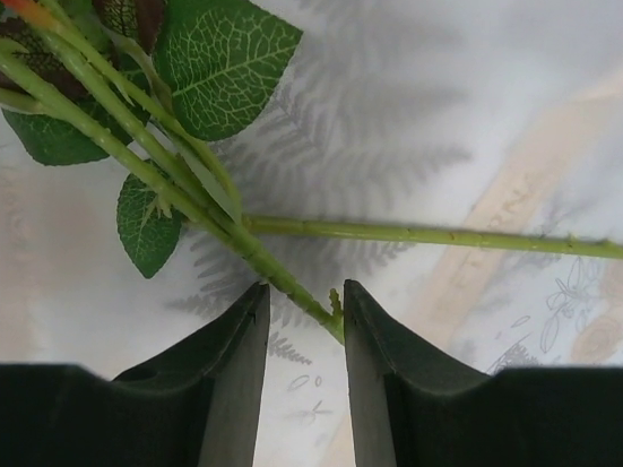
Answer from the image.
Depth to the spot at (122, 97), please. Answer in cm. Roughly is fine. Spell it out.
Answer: Ten centimetres
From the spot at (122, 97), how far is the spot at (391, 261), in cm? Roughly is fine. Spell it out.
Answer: Ten centimetres
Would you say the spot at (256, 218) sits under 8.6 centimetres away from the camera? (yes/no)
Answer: No
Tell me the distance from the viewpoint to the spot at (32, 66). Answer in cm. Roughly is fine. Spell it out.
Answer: Nine centimetres
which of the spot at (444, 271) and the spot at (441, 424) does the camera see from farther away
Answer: The spot at (444, 271)
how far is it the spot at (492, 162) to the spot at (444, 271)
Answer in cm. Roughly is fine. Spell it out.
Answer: Four centimetres
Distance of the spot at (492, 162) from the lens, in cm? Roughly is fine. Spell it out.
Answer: Fifteen centimetres
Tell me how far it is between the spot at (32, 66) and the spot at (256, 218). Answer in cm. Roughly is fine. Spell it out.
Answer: Seven centimetres
